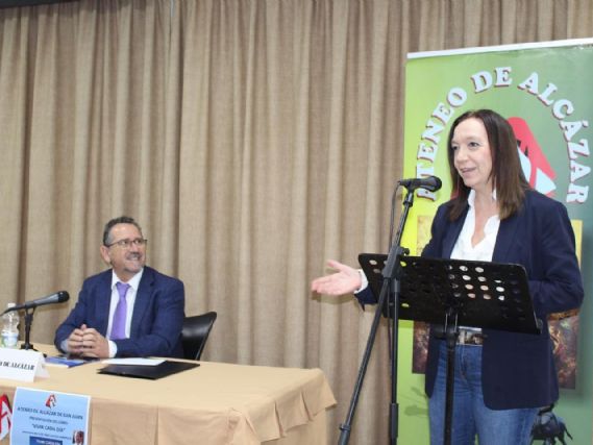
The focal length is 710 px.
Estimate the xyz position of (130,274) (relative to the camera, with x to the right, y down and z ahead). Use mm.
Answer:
(-891, 280, 3798)

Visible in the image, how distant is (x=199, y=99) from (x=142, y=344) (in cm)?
192

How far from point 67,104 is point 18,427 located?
10.1ft

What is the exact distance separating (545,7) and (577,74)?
637mm

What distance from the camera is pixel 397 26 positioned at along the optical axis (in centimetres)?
432

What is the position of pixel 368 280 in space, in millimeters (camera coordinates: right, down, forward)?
(235, 191, 2302)

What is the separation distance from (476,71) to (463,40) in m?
0.52

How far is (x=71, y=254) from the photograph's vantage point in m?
5.02

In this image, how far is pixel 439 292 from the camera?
2109 millimetres

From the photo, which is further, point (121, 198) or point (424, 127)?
point (121, 198)

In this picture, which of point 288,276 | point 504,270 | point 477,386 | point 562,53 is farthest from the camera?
point 288,276

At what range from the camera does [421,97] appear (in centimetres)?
385

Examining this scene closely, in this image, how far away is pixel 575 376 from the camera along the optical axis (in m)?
3.51

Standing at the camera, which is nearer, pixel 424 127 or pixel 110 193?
pixel 424 127

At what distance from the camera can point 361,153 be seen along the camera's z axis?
14.4ft

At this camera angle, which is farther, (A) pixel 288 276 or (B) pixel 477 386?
(A) pixel 288 276

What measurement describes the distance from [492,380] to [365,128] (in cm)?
243

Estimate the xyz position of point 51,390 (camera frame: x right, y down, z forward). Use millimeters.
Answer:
(-915, 627, 2640)

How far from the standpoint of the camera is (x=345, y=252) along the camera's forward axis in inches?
174

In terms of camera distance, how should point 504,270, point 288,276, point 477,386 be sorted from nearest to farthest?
1. point 504,270
2. point 477,386
3. point 288,276

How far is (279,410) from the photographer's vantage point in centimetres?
260

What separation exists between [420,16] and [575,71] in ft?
3.59

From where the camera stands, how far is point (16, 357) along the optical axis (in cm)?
279
